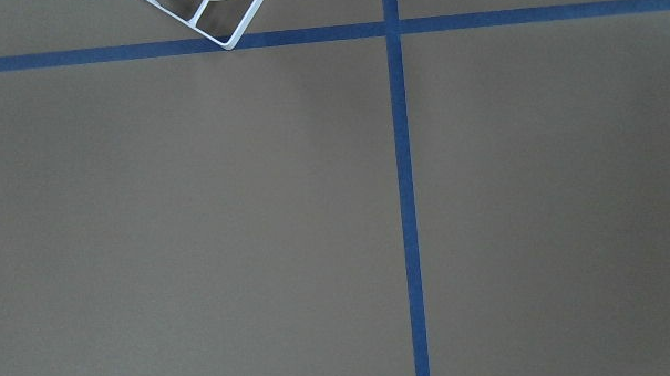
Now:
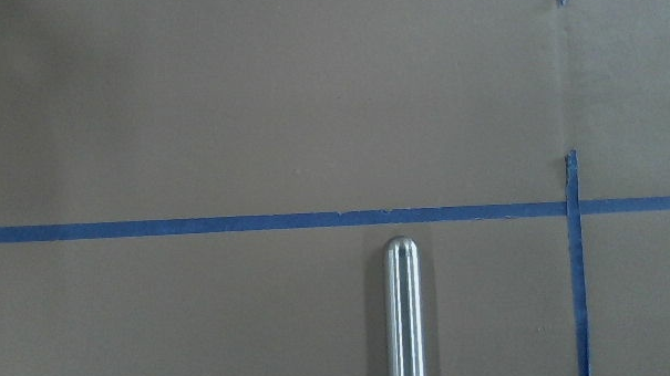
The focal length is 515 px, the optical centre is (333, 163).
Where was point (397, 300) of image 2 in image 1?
out of view
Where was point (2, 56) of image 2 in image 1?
out of view
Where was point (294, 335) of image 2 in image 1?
out of view
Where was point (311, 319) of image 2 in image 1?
out of view
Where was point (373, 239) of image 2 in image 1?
out of view
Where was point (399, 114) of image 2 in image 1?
out of view
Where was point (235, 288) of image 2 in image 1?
[637, 66]
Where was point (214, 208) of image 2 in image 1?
out of view
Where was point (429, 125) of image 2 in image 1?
out of view
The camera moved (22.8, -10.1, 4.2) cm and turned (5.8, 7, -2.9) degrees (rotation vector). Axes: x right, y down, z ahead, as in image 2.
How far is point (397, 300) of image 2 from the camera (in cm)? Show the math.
In image 1: out of view, so can't triangulate
Depth ~ 33.3 cm
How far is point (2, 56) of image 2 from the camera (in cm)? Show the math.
In image 1: out of view, so can't triangulate
Depth ~ 32.8 cm
